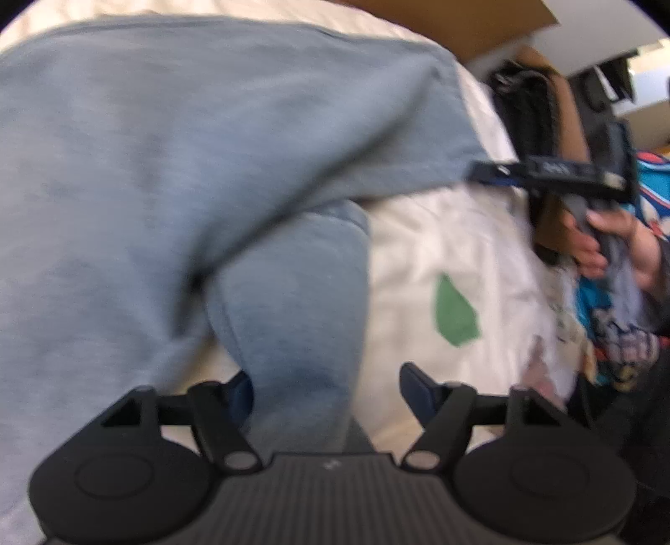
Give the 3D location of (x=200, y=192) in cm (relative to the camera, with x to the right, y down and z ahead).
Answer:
(-7.0, -5.4, 14.8)

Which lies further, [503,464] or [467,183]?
[467,183]

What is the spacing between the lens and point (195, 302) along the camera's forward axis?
0.147m

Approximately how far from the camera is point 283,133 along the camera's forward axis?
0.178 metres

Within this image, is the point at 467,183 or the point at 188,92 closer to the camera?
the point at 188,92

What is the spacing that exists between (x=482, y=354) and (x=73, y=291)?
1.020 feet

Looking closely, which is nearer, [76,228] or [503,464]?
[503,464]

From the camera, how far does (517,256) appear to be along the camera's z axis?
0.341m

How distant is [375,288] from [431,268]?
65mm

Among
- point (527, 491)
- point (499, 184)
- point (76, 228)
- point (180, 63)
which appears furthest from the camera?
point (499, 184)

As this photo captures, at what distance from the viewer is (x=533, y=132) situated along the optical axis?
34.1 centimetres

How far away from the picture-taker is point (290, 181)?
0.567 ft

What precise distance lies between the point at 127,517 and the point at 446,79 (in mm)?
448

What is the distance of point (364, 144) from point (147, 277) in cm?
17.0

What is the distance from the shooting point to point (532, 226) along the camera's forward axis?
1.221 ft

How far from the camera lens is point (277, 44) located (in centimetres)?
19.7

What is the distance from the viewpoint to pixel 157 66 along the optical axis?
0.141 meters

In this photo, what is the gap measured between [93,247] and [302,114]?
157mm

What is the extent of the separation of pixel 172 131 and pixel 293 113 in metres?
0.083

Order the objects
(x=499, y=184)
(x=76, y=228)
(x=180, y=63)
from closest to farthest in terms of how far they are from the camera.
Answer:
(x=76, y=228)
(x=180, y=63)
(x=499, y=184)

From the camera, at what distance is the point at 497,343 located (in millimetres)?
280

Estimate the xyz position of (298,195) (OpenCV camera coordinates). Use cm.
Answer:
(-2.1, -5.9, 18.0)

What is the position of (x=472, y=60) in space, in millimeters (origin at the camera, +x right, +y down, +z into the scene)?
(252, -424, 402)
